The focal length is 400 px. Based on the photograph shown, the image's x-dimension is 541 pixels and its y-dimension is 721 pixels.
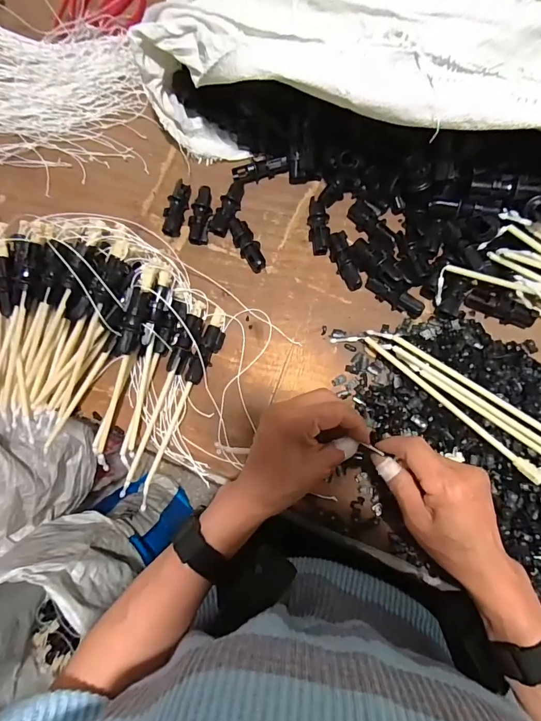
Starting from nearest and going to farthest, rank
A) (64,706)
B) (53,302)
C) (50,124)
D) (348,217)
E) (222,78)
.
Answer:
(64,706) → (222,78) → (53,302) → (348,217) → (50,124)

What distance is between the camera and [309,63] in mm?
337

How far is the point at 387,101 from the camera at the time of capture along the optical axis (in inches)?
13.32

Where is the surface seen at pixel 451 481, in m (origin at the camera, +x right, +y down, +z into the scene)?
(0.129, 0.087, 0.287)

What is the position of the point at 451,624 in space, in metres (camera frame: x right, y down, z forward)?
(0.143, 0.209, 0.318)

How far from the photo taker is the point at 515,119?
327 mm

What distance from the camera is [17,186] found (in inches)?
20.36

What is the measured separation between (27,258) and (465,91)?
427 mm

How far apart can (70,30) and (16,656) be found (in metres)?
1.049

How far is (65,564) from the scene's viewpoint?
0.569m

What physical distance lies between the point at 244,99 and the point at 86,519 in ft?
2.431

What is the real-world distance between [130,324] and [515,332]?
0.402m

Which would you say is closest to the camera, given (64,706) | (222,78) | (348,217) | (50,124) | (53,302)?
(64,706)

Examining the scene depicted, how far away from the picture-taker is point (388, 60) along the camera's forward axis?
1.077 ft

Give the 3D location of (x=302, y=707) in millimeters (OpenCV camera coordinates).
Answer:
(15, 168, 194)

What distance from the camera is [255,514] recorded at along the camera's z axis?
305 millimetres

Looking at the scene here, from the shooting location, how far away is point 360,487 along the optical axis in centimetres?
40.7

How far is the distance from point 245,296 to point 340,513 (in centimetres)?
25.6

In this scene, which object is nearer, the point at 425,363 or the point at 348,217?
the point at 425,363

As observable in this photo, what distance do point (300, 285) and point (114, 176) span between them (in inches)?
10.94

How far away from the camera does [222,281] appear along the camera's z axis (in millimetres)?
470

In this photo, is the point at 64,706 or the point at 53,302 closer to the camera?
the point at 64,706
